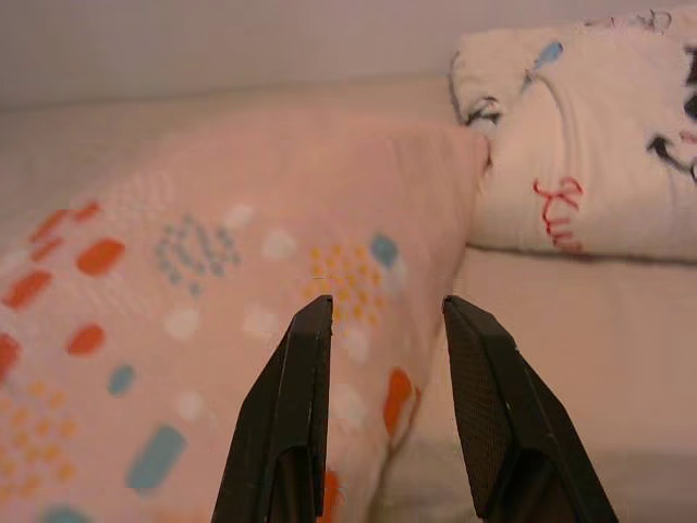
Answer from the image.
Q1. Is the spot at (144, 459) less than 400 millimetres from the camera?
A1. Yes.

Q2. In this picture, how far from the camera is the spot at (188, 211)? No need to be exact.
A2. Depth: 313 millimetres.

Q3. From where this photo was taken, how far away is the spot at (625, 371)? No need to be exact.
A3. Somewhere near 340 millimetres.

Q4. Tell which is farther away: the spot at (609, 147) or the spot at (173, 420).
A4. The spot at (609, 147), it's more distant.

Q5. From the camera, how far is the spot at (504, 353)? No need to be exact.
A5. Around 83 millimetres.

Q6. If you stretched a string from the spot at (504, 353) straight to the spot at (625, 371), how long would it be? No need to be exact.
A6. Around 324 millimetres.

